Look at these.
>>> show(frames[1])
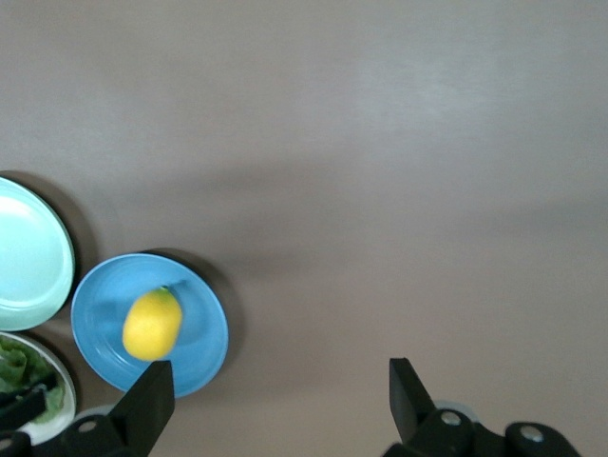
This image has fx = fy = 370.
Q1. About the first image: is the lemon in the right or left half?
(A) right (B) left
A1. B

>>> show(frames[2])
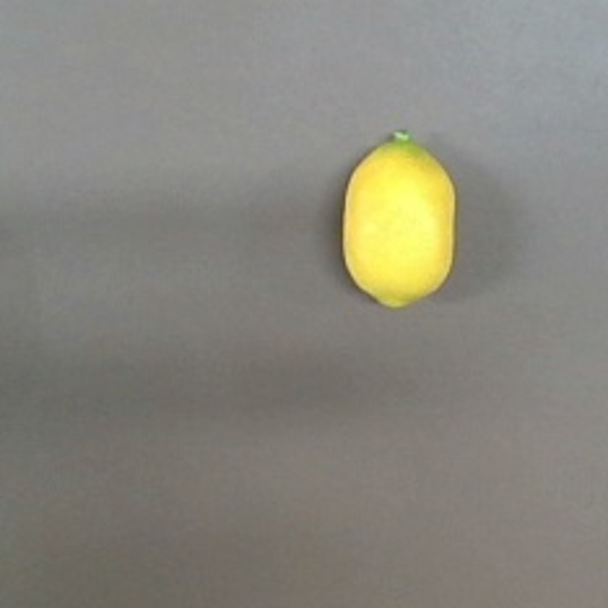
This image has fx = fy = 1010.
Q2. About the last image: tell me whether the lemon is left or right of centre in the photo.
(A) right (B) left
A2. A

